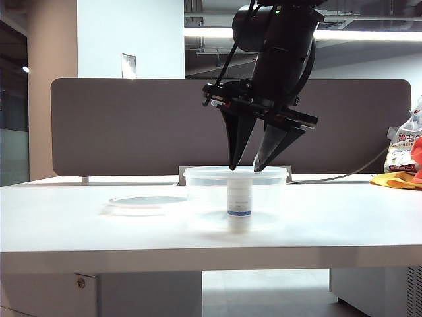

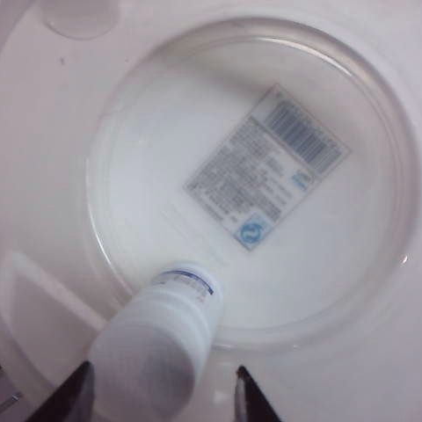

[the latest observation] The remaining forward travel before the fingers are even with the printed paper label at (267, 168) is 0.093 metres.
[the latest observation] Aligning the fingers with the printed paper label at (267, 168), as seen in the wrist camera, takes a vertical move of 0.008 metres up.
